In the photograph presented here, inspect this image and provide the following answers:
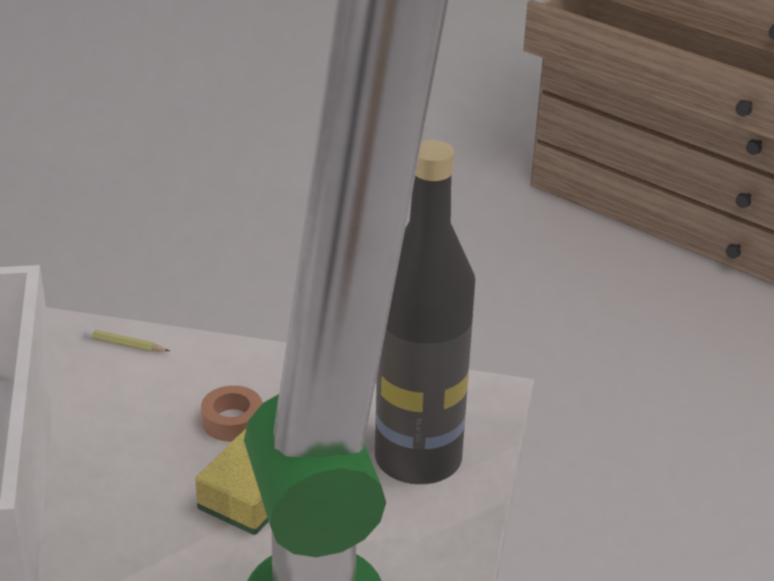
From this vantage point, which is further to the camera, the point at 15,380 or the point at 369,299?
the point at 15,380

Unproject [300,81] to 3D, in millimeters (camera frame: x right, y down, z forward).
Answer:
(-193, -465, 3195)

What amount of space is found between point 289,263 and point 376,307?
1738 mm

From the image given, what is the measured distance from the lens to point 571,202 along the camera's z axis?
2811mm

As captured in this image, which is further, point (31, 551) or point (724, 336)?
point (724, 336)

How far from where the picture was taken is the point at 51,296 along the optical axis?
2516mm

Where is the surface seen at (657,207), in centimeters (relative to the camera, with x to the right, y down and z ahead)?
(50.3, -15.4, 267.1)

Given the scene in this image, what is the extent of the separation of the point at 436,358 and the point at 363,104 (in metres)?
0.36

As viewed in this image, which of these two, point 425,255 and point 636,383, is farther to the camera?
point 636,383

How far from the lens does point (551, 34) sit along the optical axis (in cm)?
254.5

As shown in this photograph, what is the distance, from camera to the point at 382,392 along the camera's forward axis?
1.17 meters

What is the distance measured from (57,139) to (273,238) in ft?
1.92

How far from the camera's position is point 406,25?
0.78 meters

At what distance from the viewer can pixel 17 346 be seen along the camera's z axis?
1279 millimetres

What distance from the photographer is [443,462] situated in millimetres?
1198

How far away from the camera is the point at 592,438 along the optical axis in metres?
2.25

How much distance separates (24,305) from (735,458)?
1345mm

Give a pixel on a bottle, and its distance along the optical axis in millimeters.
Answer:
[426,337], 1114 millimeters
